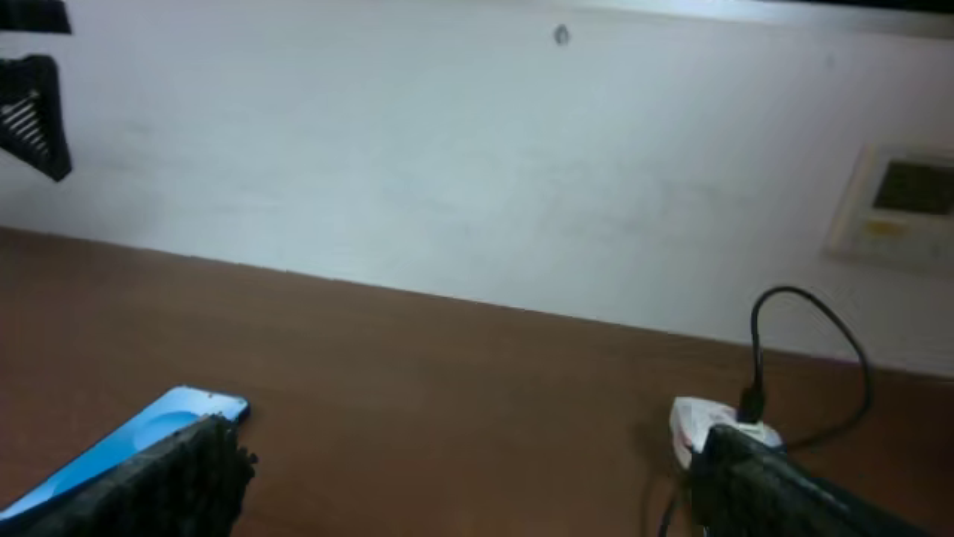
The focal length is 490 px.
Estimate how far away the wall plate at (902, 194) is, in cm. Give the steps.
True size ≈ 13.5 cm
Edges: (889, 264), (899, 146)
Size in the image = sqrt((899 - 889)^2 + (264 - 146)^2) = 118 px
Distance from the camera = focal length * true size / size in the image = 490 * 13.5 / 118 = 56.1 cm
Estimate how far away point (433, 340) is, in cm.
54.8
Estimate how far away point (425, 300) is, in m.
0.64
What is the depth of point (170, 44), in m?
0.60
